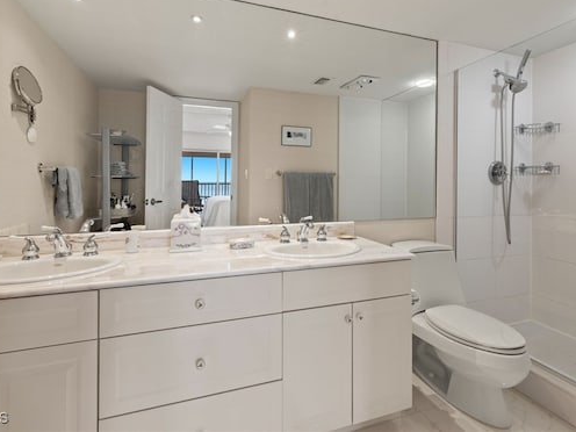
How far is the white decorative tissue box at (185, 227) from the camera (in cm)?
147.3
